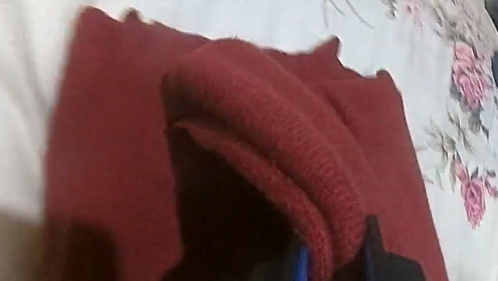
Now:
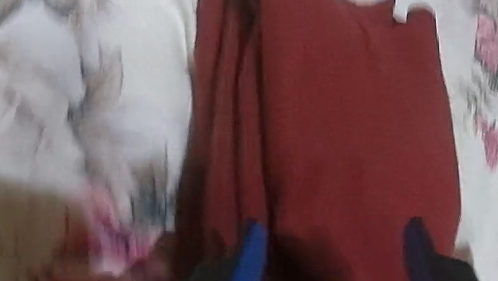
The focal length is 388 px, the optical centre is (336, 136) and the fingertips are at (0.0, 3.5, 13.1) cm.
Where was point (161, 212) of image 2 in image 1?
out of view
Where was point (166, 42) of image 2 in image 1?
[4, 153]
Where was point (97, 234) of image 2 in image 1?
out of view
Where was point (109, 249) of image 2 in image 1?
out of view
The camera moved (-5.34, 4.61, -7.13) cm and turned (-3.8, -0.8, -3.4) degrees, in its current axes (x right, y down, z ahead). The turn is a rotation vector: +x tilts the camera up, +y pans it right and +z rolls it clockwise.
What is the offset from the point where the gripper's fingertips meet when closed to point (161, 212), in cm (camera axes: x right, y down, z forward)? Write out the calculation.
Same point in image 1: out of view, so can't triangulate
Estimated depth ≈ 16.8 cm
Right of the camera ≈ -8.3 cm
Down from the camera ≈ 3.6 cm
Offset = (right, down, depth) - fingertips = (-8.3, 3.6, 16.8) - (0.0, 3.5, 13.1) = (-8.3, 0.1, 3.7) cm
Between the fingers? no
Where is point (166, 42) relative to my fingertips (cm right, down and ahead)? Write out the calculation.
Same point in image 1: (4, 153)
Lens distortion: too large to triangulate
Estimated depth ≈ 20.2 cm
Right of the camera ≈ -9.7 cm
Down from the camera ≈ -5.4 cm
Offset = (right, down, depth) - fingertips = (-9.7, -5.4, 20.2) - (0.0, 3.5, 13.1) = (-9.7, -8.9, 7.1) cm
Between the fingers? no
